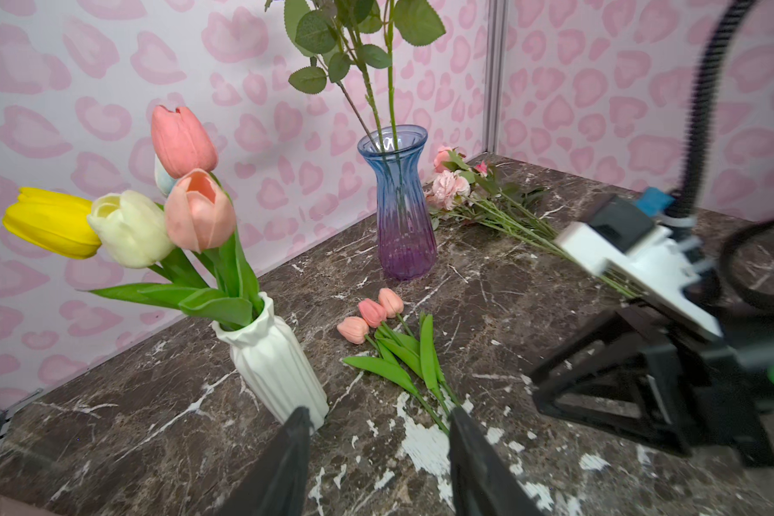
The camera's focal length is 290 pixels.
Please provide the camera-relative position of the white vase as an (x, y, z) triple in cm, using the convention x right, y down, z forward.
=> (-9.9, 8.3, 26.0)
